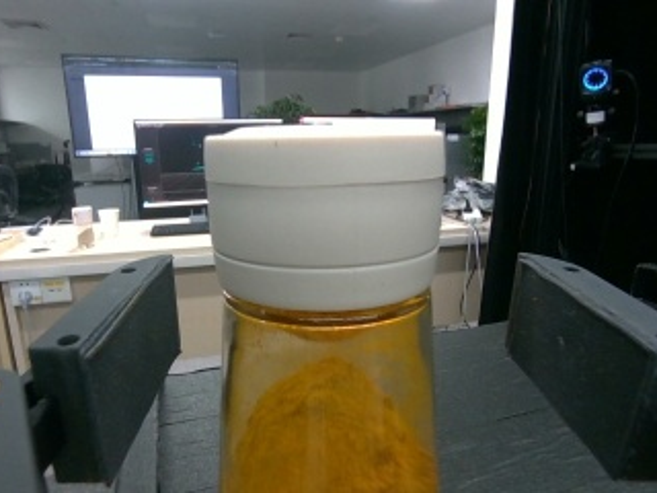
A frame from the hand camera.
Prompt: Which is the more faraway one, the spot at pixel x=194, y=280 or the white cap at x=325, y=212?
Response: spot at pixel x=194, y=280

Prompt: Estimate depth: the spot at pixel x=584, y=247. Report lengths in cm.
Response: 119.8

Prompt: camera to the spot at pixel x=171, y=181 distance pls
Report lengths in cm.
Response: 160.3

